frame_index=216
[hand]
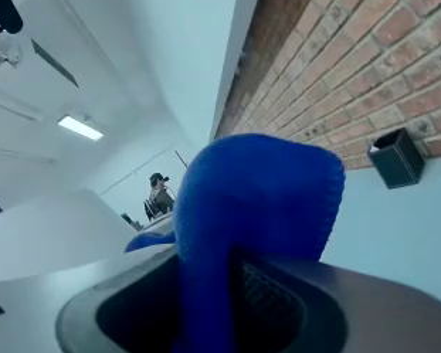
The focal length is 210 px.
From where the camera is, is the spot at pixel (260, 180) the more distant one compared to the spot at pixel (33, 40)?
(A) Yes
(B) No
(B)
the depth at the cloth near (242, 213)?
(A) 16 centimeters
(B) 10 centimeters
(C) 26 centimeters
(B)
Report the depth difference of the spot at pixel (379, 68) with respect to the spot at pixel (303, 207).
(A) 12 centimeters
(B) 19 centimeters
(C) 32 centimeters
(C)
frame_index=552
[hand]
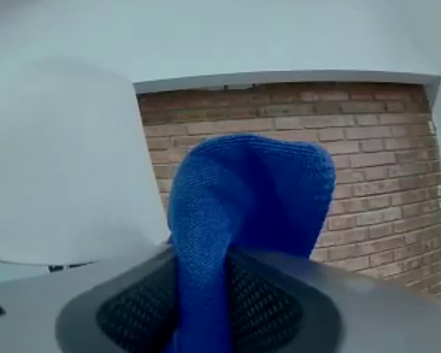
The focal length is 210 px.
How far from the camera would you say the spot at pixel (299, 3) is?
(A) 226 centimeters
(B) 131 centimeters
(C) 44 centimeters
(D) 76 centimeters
(D)
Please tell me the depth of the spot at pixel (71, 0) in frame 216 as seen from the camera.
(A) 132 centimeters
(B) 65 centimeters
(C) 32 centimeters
(A)
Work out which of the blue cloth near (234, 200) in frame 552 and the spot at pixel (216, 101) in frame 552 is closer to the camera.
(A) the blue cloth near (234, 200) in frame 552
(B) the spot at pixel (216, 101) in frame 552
(A)
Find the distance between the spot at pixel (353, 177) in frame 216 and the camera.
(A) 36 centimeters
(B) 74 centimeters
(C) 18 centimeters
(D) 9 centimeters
(B)
